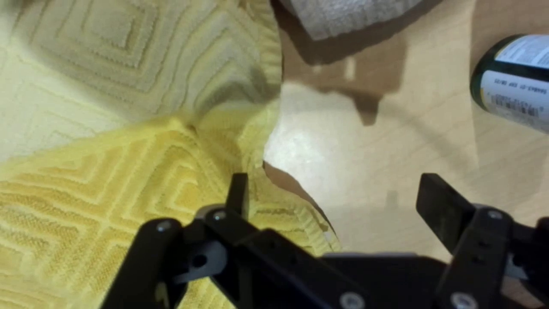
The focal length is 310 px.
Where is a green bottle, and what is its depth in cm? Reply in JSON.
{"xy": [519, 83], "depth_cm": 16.6}
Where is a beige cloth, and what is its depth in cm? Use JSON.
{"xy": [349, 13], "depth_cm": 15.0}
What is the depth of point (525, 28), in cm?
19.2
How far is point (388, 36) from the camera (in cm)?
18.5
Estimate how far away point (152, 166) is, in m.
0.18
